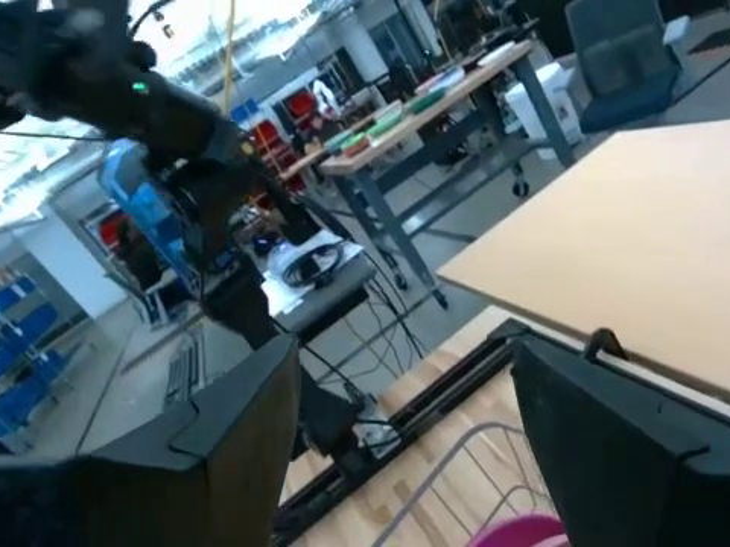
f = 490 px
sensor-to-spot at (292,75) distance = 5.12 metres
the spot at (435,131) / the spot at (460,230) distance = 0.73 metres
lens-to-spot at (461,75) distance = 2.82 metres
lens-to-spot at (452,44) distance = 3.92 metres
the spot at (707,316) distance from viewpoint = 0.72 metres
